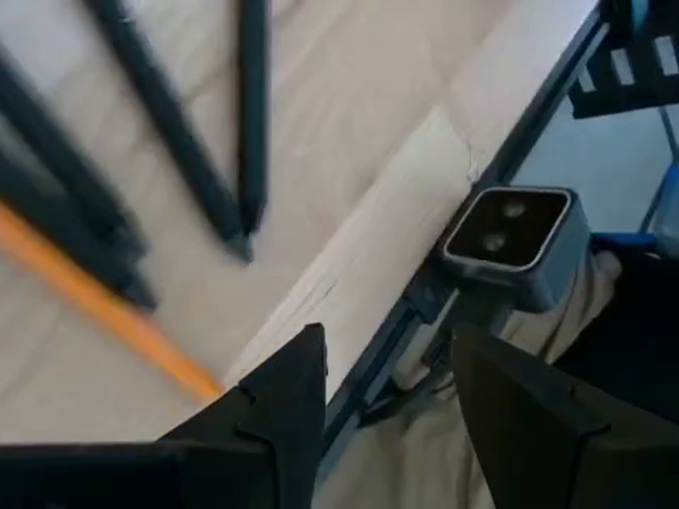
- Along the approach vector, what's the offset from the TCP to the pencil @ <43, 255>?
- The pencil @ <43, 255> is 14 mm ahead.
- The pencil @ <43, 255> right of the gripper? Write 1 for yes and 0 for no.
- 0
